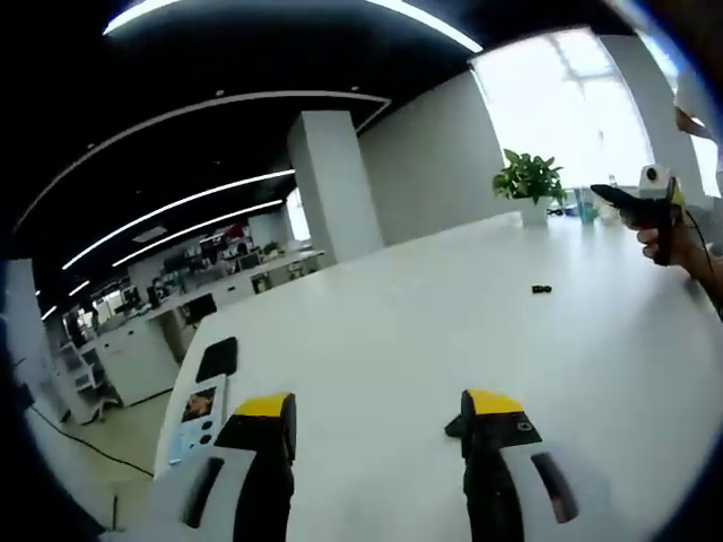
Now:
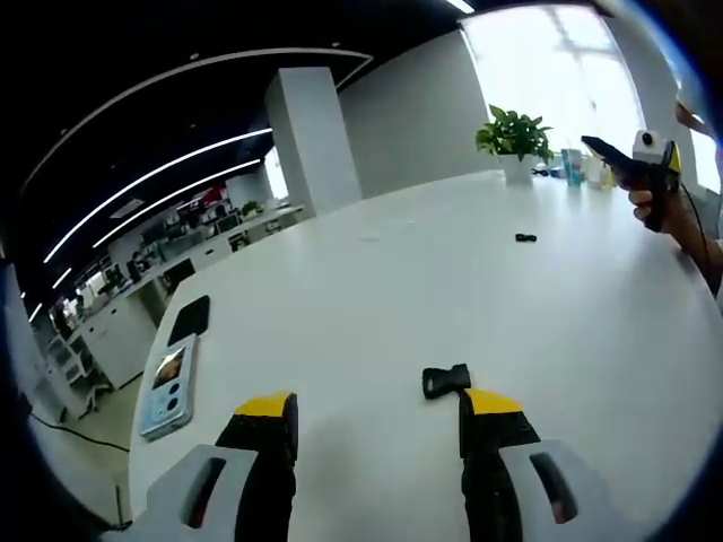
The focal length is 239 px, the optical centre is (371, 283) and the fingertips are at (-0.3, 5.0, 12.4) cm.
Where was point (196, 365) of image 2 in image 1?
[226, 405]
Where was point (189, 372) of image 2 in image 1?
[221, 411]
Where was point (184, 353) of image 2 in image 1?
[215, 393]
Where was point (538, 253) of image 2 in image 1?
[552, 301]
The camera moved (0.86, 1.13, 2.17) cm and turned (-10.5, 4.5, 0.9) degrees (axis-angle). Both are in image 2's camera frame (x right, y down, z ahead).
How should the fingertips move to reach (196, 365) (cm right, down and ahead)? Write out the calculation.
In image 1: (226, 405)
Lens distortion: too large to triangulate
Depth ≈ 19.2 cm
Right of the camera ≈ -18.6 cm
Down from the camera ≈ 8.6 cm
Offset = (right, down, depth) - fingertips = (-18.6, 8.6, 19.2) - (-0.3, 5.0, 12.4) = (-18.3, 3.6, 6.8) cm
Would the fingertips close on that exact spot? no
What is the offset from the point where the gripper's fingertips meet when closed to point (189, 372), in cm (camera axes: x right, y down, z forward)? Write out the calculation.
In image 1: (221, 411)
Lens distortion: too large to triangulate
Depth ≈ 17.2 cm
Right of the camera ≈ -17.9 cm
Down from the camera ≈ 8.7 cm
Offset = (right, down, depth) - fingertips = (-17.9, 8.7, 17.2) - (-0.3, 5.0, 12.4) = (-17.6, 3.7, 4.8) cm
Would the fingertips close on that exact spot? no
